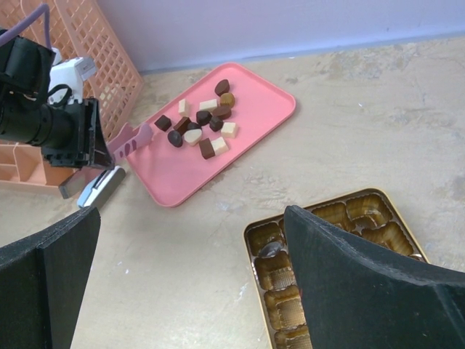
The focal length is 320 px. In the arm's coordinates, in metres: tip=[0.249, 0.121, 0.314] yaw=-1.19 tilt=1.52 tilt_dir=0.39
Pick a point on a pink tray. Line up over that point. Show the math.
Pink tray: at (171, 169)
Spot straight below the gripper: (271, 321)
Error right in the image ≈ -0.147 m
Error up in the image ≈ 0.279 m
Image right, in the arm's axes = (cos(yaw), sin(yaw)) = (cos(-1.19), sin(-1.19)) = (0.372, -0.928)
Image up, in the arm's axes = (-sin(yaw), cos(yaw)) = (0.928, 0.372)
Move = error right * image right + error up * image up = -0.147 * (0.372, -0.928) + 0.279 * (0.928, 0.372) = (0.204, 0.240) m
Target = tip + move = (0.249, 0.121) + (0.204, 0.240) = (0.453, 0.361) m
Length of the move = sqrt(0.204^2 + 0.240^2) = 0.315 m
Lined up before moving (within 0.02 m)? 0.315 >= 0.02, so no
